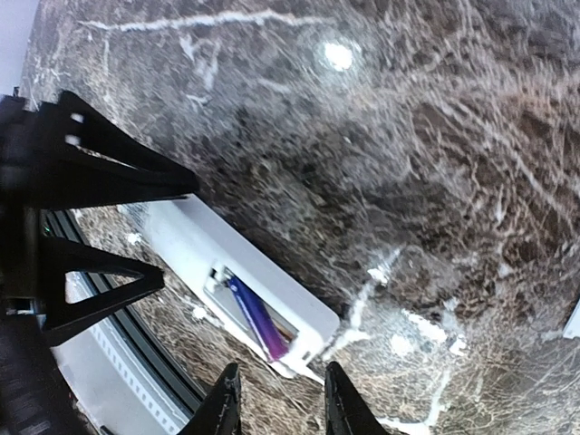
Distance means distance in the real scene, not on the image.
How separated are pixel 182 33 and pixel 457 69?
147 mm

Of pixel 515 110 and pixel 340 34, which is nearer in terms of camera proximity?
pixel 515 110

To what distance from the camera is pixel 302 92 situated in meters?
0.12

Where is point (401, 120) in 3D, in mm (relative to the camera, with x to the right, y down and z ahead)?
(44, -36, 105)

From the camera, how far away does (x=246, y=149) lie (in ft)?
0.47

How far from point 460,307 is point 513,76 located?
0.09 m

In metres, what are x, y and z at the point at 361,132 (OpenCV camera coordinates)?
(0.031, -0.033, 0.114)

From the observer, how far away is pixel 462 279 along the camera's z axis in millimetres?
103

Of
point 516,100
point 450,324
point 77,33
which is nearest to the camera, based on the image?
point 516,100

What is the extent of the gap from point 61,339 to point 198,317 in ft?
0.29

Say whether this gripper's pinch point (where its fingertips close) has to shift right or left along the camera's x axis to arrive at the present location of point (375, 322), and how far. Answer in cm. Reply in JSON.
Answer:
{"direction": "right", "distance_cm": 4.0}

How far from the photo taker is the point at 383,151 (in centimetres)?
11.1

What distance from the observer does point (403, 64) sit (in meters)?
0.10

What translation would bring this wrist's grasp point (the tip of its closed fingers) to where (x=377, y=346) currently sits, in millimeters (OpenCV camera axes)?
(42, 5, 32)

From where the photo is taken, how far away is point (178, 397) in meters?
0.23

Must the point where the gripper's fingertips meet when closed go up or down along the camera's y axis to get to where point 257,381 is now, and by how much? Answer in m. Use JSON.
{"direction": "down", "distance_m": 0.047}

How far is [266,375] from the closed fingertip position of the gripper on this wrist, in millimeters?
83

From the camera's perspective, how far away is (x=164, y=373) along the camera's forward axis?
22.9 centimetres

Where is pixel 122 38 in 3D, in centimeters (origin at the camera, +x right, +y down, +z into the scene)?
(-12.0, -13.5, 18.6)

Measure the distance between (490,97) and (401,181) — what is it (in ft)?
0.15

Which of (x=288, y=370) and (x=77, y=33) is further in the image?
(x=77, y=33)

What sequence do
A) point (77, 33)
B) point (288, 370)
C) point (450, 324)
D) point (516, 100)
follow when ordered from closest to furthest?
1. point (516, 100)
2. point (450, 324)
3. point (288, 370)
4. point (77, 33)

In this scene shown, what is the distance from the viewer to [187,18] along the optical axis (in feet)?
0.49

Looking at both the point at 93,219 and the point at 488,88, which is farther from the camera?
the point at 93,219

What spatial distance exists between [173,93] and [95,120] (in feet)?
0.19

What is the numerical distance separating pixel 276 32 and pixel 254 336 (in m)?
0.14

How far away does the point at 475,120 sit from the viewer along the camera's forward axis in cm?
9.1
